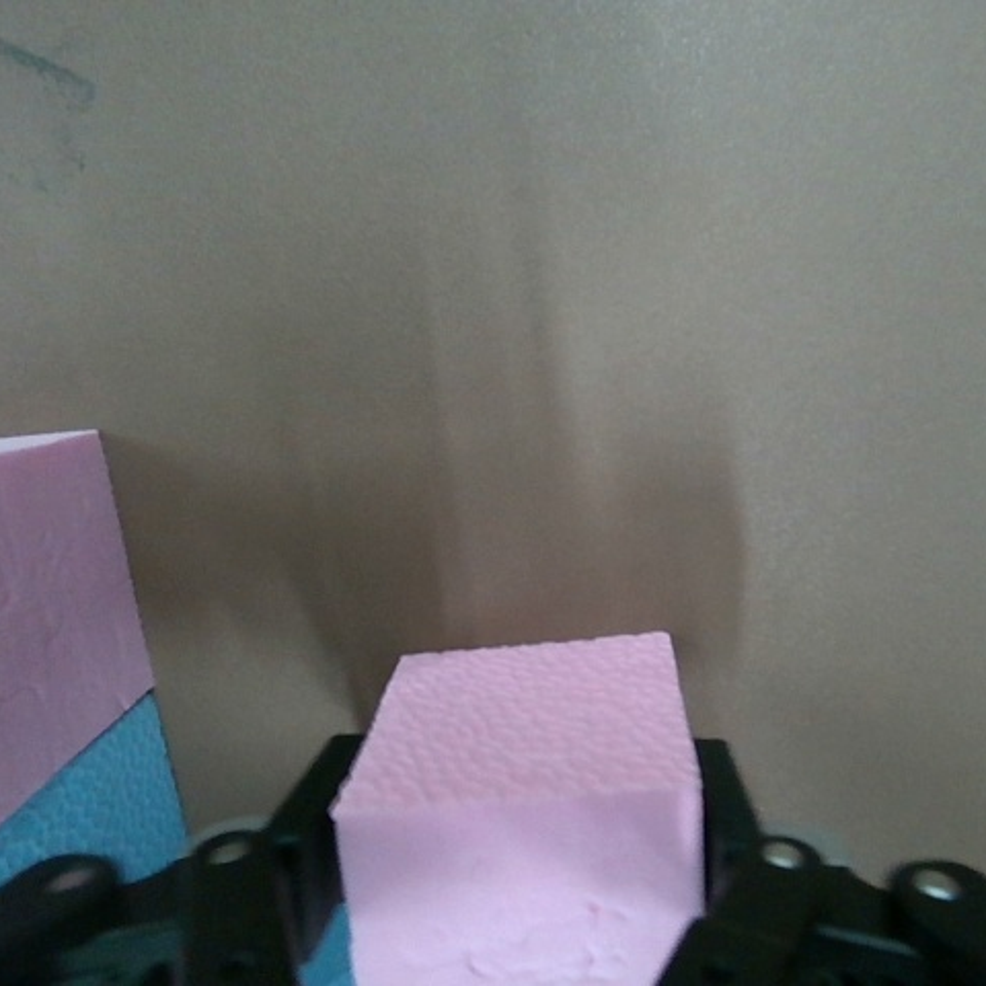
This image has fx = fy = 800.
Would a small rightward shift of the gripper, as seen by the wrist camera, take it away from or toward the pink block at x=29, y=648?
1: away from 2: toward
1

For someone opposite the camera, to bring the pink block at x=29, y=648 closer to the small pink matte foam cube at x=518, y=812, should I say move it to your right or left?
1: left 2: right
1

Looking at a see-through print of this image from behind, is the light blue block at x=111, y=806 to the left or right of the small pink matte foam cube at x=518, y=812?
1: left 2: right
2

